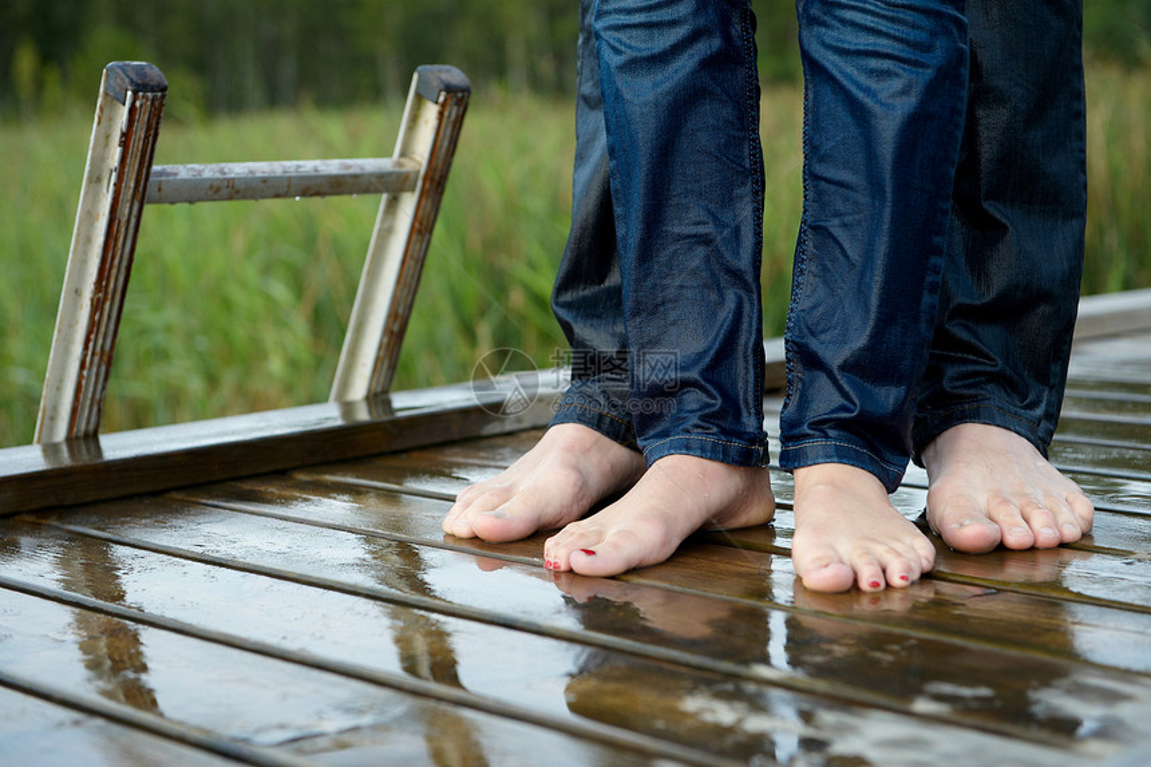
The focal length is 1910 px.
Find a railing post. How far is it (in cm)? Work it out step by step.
Pixel: (102, 249)
Edge pixels: (64, 439), (139, 62)
Apparent size = sqrt((139 - 64)**2 + (439 - 62)**2) = 384 px
Real size ~ 42.0 cm
Depth = focal length * real size / apparent size = 1910 * 42.0 / 384 = 208.9 cm
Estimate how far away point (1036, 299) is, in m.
1.925
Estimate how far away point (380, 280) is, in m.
2.436
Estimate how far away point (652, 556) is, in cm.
172.4
